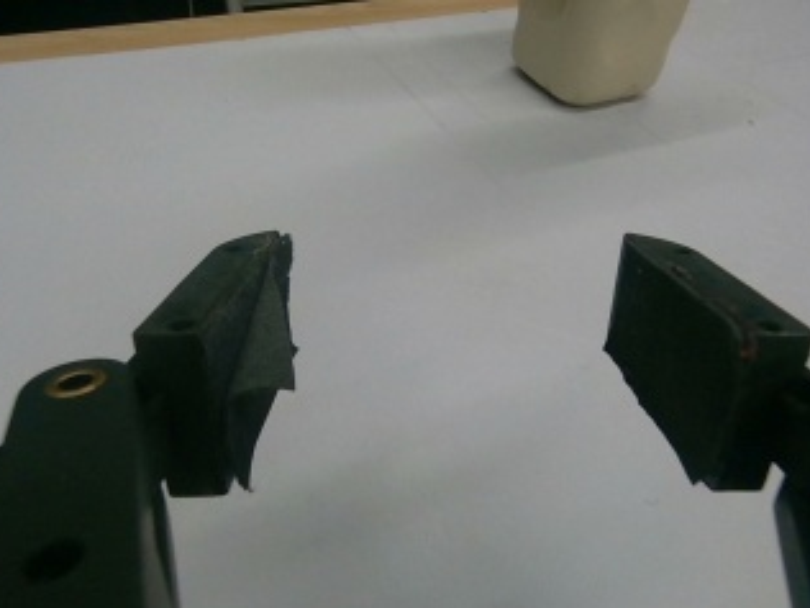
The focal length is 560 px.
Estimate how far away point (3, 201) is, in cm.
25.3
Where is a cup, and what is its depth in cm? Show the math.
Pixel: (598, 50)
Opposite edges: (513, 53), (667, 53)
Apparent size = 667 − 513 = 154 px
Actual size ≈ 9.5 cm
Depth = focal length × actual size ÷ apparent size = 560 × 9.5 ÷ 154 = 34.5 cm
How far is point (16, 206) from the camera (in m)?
0.251
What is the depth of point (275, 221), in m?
0.257
